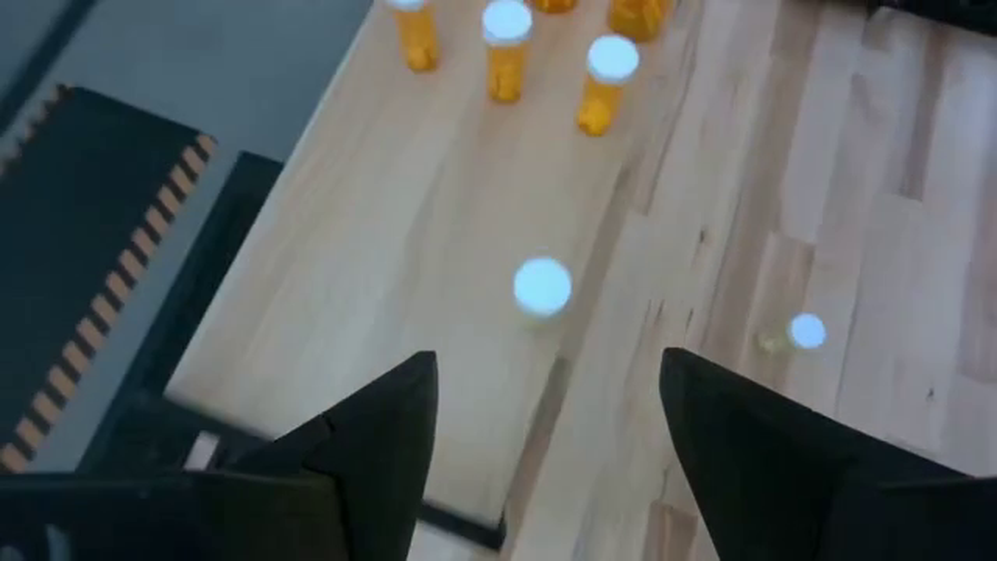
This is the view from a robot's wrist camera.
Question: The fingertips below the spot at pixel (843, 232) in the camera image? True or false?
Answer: True

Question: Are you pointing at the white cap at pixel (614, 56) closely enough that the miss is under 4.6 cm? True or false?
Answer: False

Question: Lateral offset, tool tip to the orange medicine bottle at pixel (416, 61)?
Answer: 6.7 cm to the left

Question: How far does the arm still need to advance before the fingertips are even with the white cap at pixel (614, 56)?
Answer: Around 19.4 cm

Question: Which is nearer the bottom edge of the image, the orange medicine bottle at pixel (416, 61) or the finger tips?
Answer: The finger tips

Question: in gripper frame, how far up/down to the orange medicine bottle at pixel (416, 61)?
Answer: 8.0 cm up

